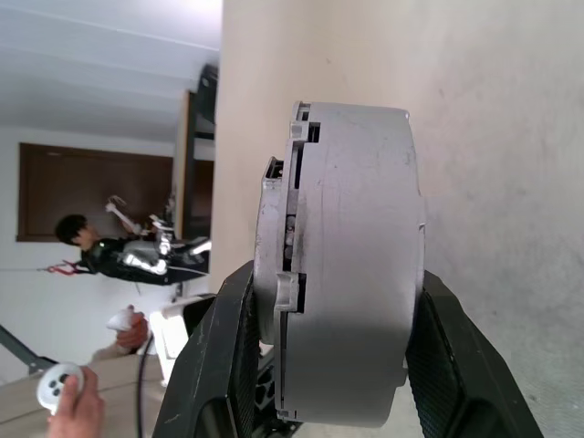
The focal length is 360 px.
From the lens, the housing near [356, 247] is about 7.6 cm away.
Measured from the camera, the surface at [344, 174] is 8.2 cm away.
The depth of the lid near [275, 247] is 8.0 cm.
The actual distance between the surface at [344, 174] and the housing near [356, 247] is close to 1.7 cm.
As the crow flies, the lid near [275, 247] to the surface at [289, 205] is 1.0 cm.
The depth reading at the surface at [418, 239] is 7.6 cm.
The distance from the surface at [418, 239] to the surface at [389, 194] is 1.1 cm.
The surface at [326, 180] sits 8.2 cm from the camera.
